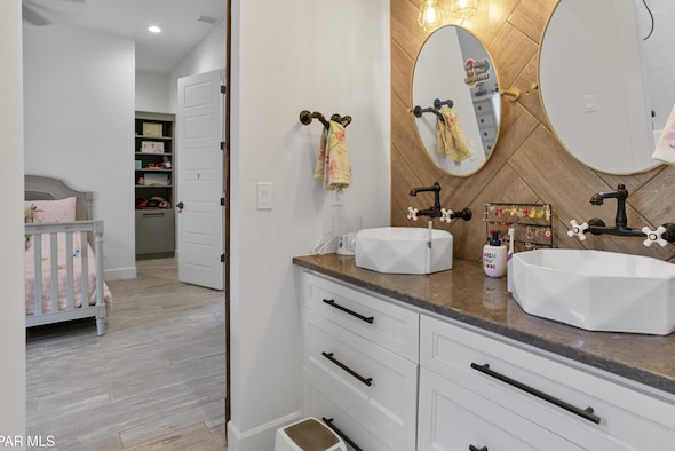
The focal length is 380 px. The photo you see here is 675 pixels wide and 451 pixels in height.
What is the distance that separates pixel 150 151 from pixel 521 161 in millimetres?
6201

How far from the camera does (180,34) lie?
501cm

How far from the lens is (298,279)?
5.97 ft

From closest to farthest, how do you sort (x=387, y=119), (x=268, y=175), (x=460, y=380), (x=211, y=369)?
(x=460, y=380), (x=268, y=175), (x=387, y=119), (x=211, y=369)

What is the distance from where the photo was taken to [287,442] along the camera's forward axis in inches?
56.0

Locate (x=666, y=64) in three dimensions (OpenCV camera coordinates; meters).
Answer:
(0.97, -0.47, 1.11)

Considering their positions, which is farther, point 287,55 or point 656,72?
point 287,55

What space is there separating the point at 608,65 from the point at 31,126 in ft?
17.9

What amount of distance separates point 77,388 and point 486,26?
293 cm

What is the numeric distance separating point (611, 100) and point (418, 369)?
42.2 inches

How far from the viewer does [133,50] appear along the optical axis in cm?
501

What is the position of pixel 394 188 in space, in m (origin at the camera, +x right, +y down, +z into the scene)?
(0.32, -0.21, 2.13)

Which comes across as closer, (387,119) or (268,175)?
(268,175)

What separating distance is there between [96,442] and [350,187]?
1.72 m

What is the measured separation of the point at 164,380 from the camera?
95.5 inches

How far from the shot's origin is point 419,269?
1.46 metres

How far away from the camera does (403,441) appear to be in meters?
1.23

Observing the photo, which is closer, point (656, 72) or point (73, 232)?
point (656, 72)

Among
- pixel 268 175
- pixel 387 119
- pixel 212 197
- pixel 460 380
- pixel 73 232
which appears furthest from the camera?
pixel 212 197

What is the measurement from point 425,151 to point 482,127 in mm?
342

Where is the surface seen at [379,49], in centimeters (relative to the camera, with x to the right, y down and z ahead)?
(23, -95, 206)

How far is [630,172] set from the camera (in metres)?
1.19

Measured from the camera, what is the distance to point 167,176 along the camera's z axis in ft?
21.6
